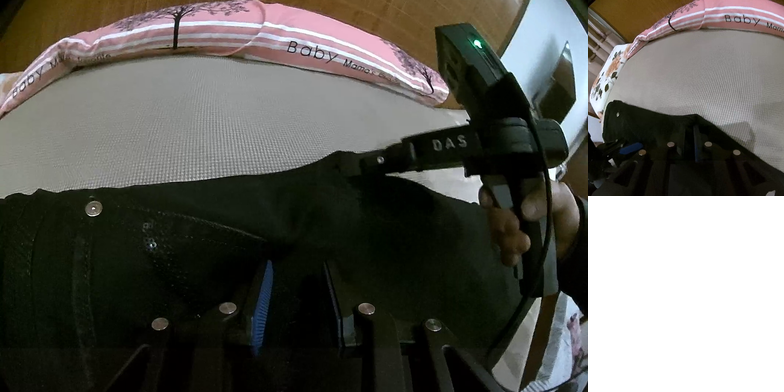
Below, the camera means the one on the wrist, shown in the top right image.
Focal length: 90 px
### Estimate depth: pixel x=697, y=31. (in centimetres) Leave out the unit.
24.9

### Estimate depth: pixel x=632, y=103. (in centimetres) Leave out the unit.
25.0

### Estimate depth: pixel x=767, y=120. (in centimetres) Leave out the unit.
9.0

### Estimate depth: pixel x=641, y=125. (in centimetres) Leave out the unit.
15.9

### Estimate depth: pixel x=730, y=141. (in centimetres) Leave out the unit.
9.8

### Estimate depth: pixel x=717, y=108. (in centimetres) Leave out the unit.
13.3

